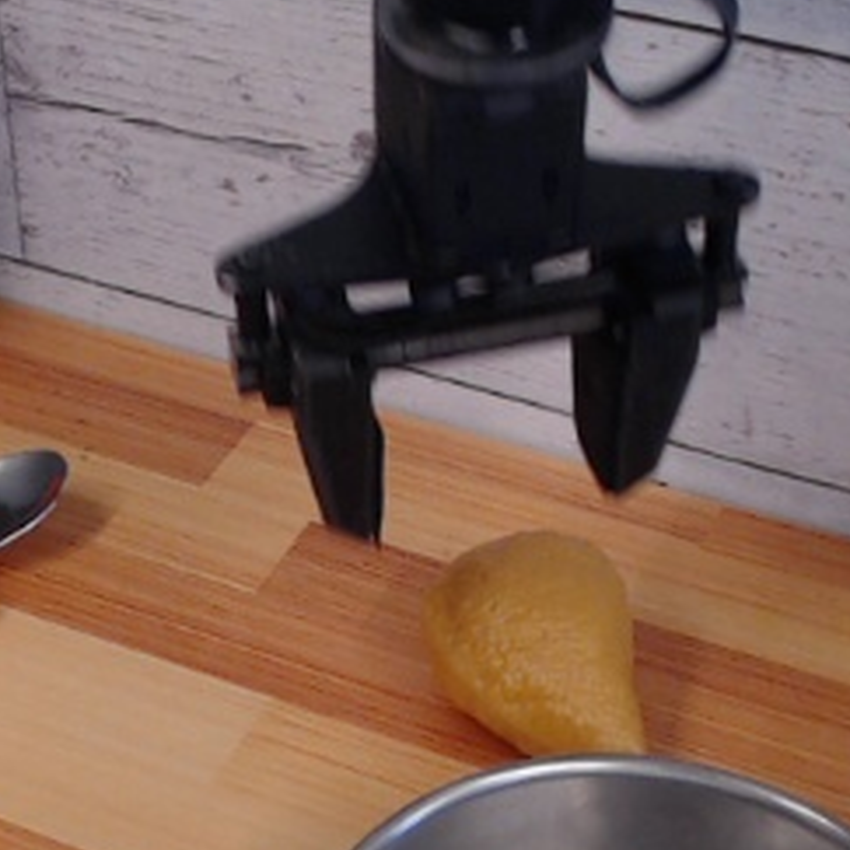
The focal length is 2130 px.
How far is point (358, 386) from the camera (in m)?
0.402
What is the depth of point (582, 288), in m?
0.412
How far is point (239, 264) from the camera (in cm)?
39.4
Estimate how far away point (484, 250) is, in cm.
38.9
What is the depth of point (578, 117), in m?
0.372
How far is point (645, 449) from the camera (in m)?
0.431
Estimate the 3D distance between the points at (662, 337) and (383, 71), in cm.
7.3
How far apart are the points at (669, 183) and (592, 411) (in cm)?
5.8
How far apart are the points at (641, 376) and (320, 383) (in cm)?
6.5
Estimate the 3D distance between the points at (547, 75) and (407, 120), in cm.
3.7
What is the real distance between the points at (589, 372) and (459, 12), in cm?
10.5
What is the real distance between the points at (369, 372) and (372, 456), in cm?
2.1
